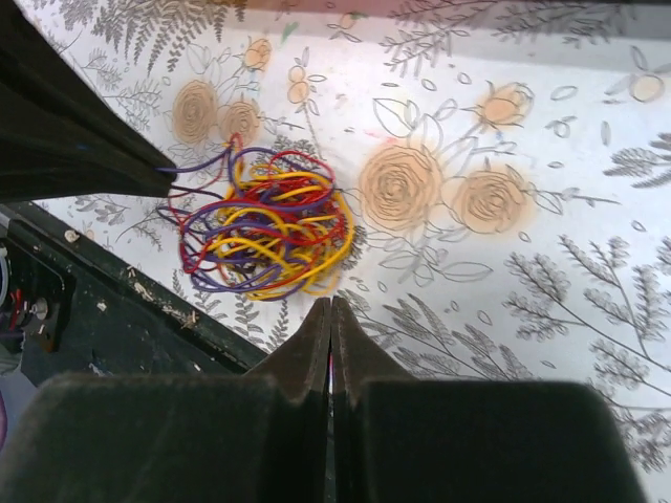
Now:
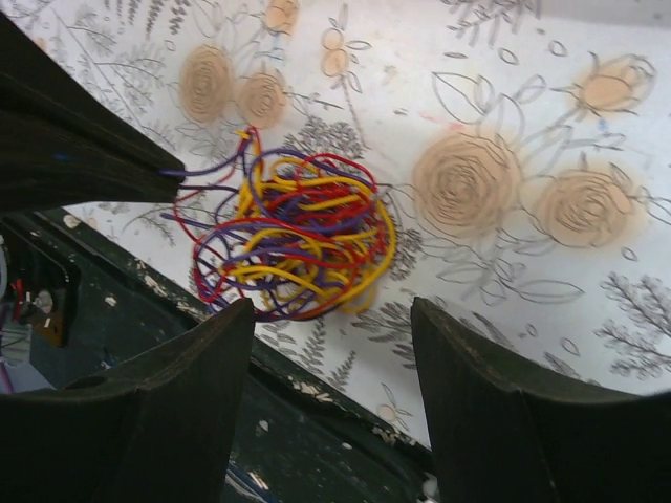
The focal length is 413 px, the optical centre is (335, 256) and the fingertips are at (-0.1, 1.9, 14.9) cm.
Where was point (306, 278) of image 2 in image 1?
[276, 252]
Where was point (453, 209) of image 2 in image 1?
[390, 206]
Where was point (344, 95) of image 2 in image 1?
[305, 118]
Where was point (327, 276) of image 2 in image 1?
[293, 254]
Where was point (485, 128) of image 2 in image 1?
[414, 140]
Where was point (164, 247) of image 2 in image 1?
[152, 253]
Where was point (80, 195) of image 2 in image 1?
[91, 184]
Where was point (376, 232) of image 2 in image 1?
[334, 217]
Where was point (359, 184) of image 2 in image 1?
[319, 177]
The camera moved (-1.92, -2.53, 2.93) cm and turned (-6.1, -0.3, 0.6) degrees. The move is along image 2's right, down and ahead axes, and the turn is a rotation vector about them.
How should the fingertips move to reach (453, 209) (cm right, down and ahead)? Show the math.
Same point in image 1: (390, 206)
Lens distortion: small
Without the rotation = (390, 206) rotated by (6.1, 0.3, -0.6) degrees = (392, 160)
Parallax in x = 392 - 453 = -61 px
Pixels from centre = 392 - 335 = 57 px
Depth = (focal length * move right - pixels from centre * move ahead) / parallax = (413 * (-1.92) - 57 * 2.93) / (-61) = (-792.96 - 167.01) / (-61) = -959.97 / (-61) = 15.7 cm
Right of the camera = (x - centre x) * depth / focal length = (453 - 335) * 15.7 / 413 = 4.5 cm
Down from the camera = (y - centre y) * depth / focal length = (209 - 256) * 15.7 / 413 = -1.8 cm
Offset = (right, down, depth) - fingertips = (4.5, -1.8, 15.7) - (-0.1, 1.9, 14.9) = (4.6, -3.7, 0.8) cm
Between the fingers? no
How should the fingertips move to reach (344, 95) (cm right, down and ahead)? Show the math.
Same point in image 1: (305, 118)
Lens distortion: small
Without the rotation = (305, 118) rotated by (6.1, 0.3, -0.6) degrees = (304, 68)
Parallax in x = 304 - 344 = -40 px
Pixels from centre = 304 - 335 = -31 px
Depth = (focal length * move right - pixels from centre * move ahead) / parallax = (413 * (-1.92) - (-31) * 2.93) / (-40) = (-792.96 - (-90.83)) / (-40) = -702.13 / (-40) = 17.6 cm
Right of the camera = (x - centre x) * depth / focal length = (344 - 335) * 17.6 / 413 = 0.4 cm
Down from the camera = (y - centre y) * depth / focal length = (95 - 256) * 17.6 / 413 = -6.9 cm
Offset = (right, down, depth) - fingertips = (0.4, -6.9, 17.6) - (-0.1, 1.9, 14.9) = (0.5, -8.8, 2.7) cm
Between the fingers? no
